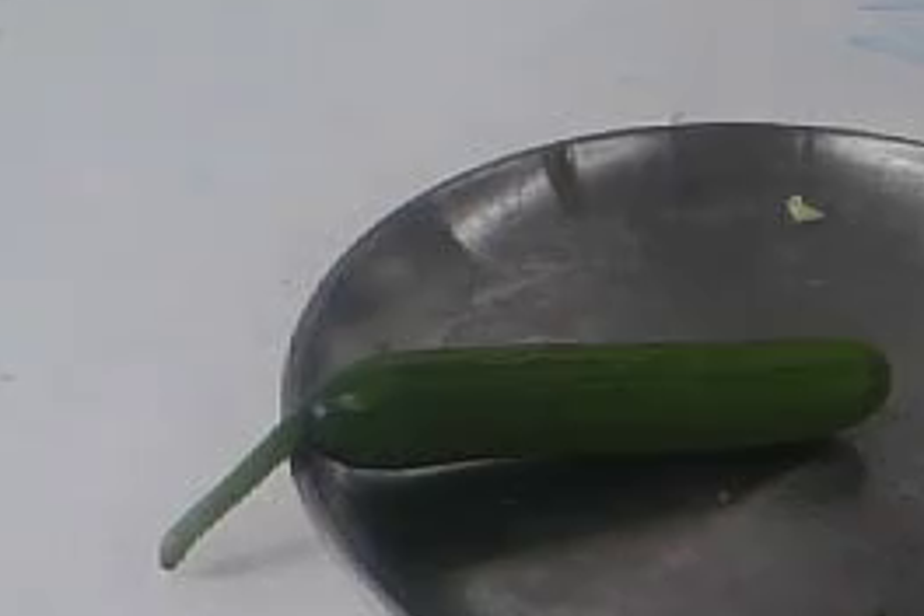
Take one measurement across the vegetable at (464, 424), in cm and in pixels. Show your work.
Actual size ≈ 13.7 cm
Edge pixels: (237, 467), (874, 348)
Apparent size = √((874 - 237)² + (467 - 348)²) = 648 px
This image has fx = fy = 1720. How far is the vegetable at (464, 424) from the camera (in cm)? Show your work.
Distance from the camera = focal length × actual size / apparent size = 1720 × 13.7 / 648 = 36.4 cm
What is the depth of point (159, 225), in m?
0.446
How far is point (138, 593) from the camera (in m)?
0.331
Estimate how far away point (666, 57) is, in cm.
56.8
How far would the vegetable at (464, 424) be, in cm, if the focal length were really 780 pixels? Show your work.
Distance from the camera = focal length × actual size / apparent size = 780 × 13.7 / 648 = 16.5 cm
